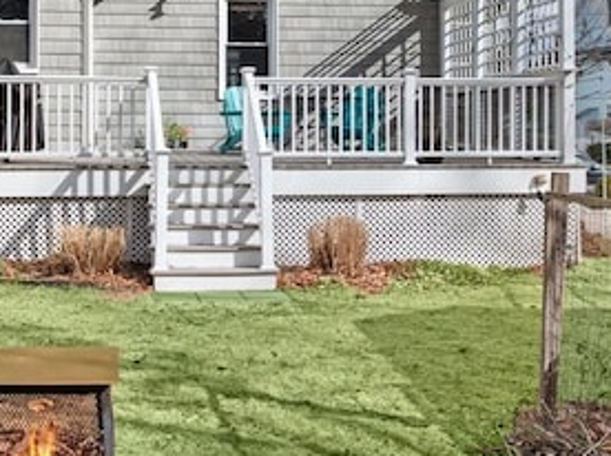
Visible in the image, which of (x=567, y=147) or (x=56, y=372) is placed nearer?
(x=56, y=372)

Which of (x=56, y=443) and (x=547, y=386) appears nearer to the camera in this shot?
(x=56, y=443)

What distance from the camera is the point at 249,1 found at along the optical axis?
13311 mm

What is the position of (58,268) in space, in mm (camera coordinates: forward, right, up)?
(9394, -2360, -393)

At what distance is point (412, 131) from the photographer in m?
10.3

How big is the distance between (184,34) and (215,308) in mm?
5754

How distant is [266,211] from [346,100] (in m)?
3.41

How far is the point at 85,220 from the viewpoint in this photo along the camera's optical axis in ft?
32.5

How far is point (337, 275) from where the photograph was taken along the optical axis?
31.8ft

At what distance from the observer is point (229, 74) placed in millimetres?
13187

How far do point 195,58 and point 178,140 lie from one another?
3.78 ft

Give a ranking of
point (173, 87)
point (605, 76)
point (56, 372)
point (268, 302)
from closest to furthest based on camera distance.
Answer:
point (56, 372) → point (268, 302) → point (173, 87) → point (605, 76)

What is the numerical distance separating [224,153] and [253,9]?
2506mm

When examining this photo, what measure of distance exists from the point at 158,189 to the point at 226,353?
2.97 meters

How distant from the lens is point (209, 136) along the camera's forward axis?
518 inches

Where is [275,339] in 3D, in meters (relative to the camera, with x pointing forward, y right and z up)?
(7.17, -0.22, -0.79)

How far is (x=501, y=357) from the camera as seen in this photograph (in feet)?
22.9

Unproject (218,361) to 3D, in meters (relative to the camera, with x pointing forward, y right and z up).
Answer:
(6.45, -0.57, -0.85)

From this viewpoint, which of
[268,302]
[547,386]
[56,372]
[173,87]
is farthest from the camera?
[173,87]

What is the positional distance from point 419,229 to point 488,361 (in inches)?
151

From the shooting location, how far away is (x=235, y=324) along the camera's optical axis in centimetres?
767

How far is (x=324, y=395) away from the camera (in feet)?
19.1

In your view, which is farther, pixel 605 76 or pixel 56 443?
pixel 605 76
